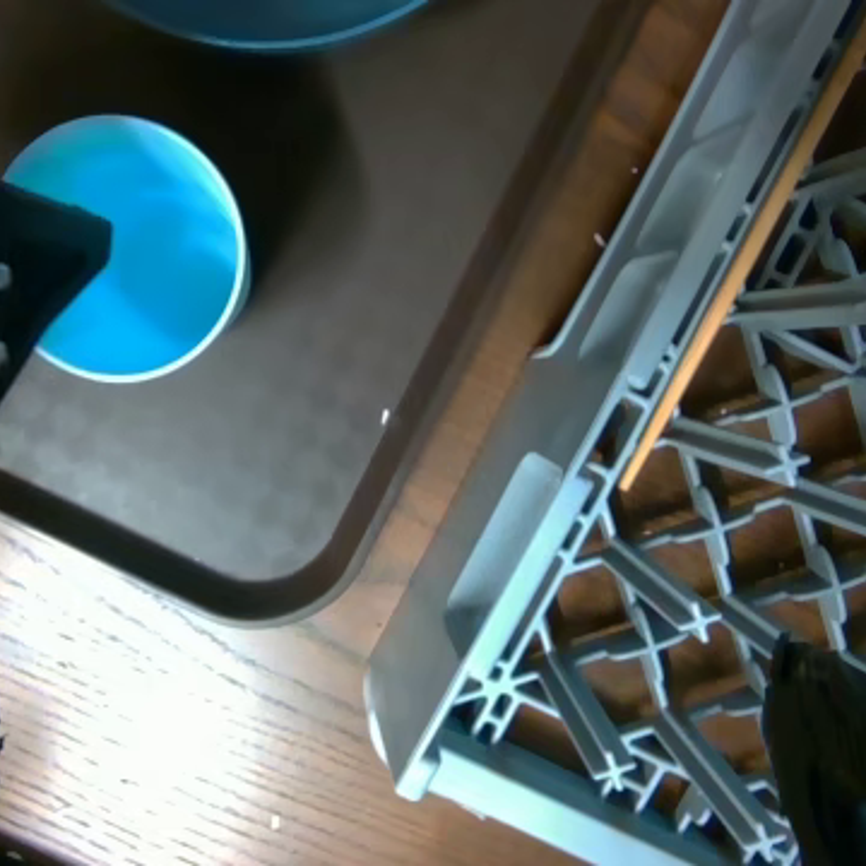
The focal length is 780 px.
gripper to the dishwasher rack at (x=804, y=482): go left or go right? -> right
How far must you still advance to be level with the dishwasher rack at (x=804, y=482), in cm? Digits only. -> 19.5
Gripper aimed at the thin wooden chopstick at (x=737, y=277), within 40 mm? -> no
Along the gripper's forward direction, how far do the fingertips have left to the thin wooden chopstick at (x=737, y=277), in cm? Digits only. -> 15.1
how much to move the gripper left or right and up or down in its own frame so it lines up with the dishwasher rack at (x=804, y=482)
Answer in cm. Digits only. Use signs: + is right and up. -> (17.0, -7.3)
